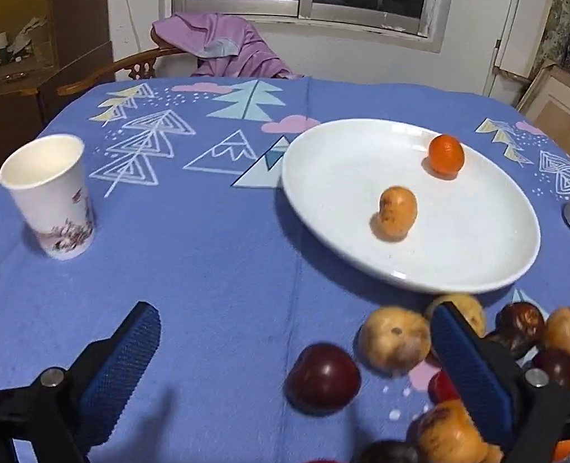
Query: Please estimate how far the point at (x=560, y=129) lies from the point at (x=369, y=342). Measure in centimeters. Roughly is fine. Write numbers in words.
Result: one hundred forty-three centimetres
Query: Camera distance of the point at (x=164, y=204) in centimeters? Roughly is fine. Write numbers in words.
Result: thirty-one centimetres
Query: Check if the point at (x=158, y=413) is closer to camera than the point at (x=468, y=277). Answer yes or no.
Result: yes
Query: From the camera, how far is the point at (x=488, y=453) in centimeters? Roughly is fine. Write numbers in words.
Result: fourteen centimetres
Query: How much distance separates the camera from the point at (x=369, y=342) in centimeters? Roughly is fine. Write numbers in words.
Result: twenty centimetres
